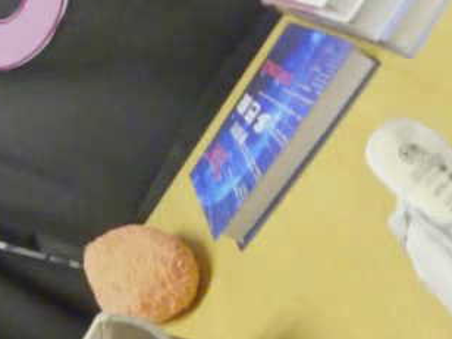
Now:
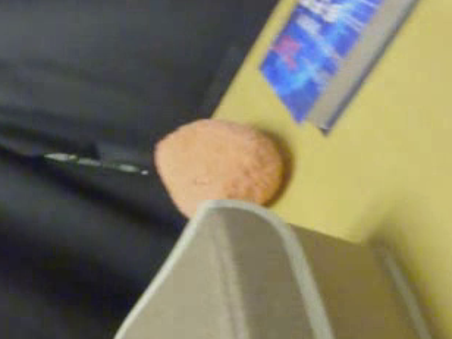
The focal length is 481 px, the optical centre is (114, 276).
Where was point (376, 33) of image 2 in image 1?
[298, 146]
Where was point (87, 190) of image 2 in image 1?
[22, 281]
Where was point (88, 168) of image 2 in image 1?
[26, 259]
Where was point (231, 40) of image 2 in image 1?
[175, 138]
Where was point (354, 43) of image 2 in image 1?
[275, 157]
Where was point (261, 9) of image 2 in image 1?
[208, 107]
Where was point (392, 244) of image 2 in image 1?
out of view
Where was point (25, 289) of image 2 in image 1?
out of view
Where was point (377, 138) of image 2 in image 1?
[287, 254]
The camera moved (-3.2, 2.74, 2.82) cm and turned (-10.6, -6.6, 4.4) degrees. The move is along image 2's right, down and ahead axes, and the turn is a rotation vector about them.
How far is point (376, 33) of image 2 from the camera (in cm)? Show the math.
Match in image 1: (298, 146)
Lens distortion: too large to triangulate
Depth ≈ 34.8 cm
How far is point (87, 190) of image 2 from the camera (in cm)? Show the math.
Match in image 1: (22, 281)
Lens distortion: too large to triangulate
Depth ≈ 89.3 cm
